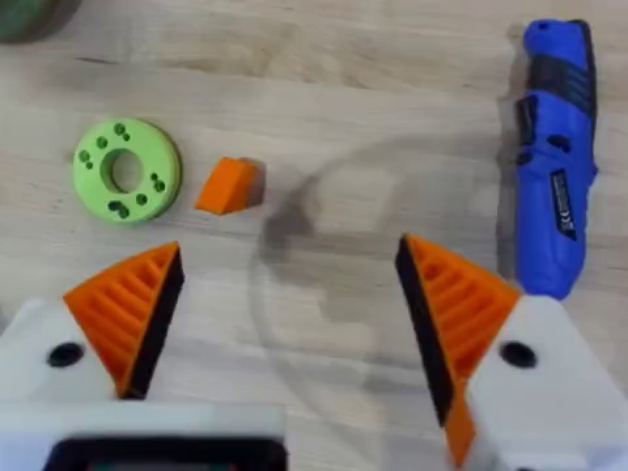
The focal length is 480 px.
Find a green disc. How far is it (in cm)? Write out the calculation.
Pixel: (131, 207)
Edge pixels: (73, 171), (179, 171)
Size in pixels = 179 - 73 = 106 px
True size ≈ 9.1 cm
Depth = focal length * true size / size in pixels = 480 * 9.1 / 106 = 41.2 cm
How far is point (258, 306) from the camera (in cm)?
41.5
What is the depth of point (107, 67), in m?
0.41
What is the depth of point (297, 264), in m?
0.41
